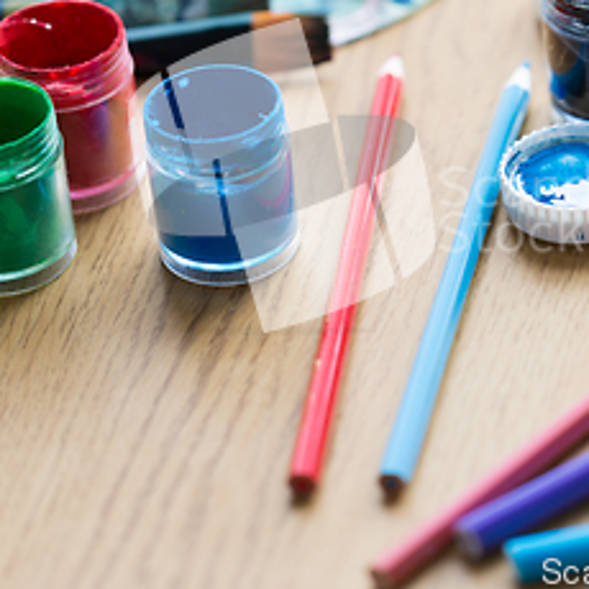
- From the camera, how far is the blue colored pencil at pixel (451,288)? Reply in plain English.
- It's about 0.512 meters away.
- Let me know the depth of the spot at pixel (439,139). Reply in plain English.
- I'd estimate 0.567 meters.
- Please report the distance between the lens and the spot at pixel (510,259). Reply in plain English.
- Depth: 0.529 meters.
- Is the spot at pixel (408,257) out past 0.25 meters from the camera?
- yes
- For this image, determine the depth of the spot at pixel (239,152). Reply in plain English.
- Maybe 0.504 meters.
